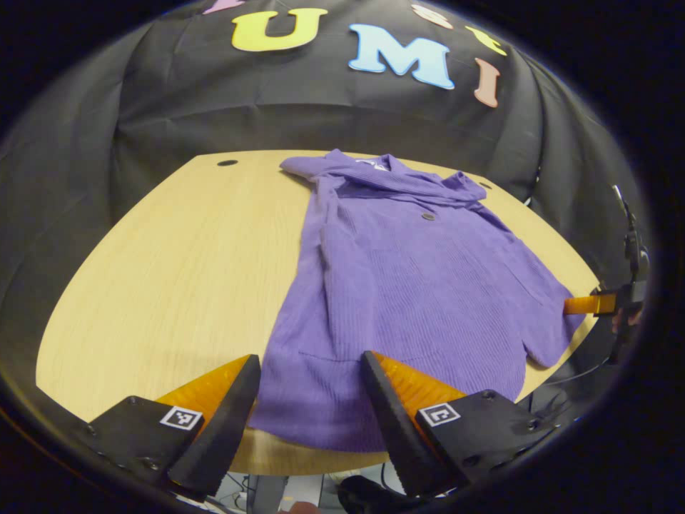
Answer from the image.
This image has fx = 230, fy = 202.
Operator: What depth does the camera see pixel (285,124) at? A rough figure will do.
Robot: ~63 centimeters.
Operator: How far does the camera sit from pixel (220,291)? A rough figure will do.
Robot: ~20 centimeters.
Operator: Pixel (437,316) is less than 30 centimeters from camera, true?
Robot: Yes.
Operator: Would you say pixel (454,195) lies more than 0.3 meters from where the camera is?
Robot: Yes.
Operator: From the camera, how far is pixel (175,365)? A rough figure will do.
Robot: ~13 centimeters.
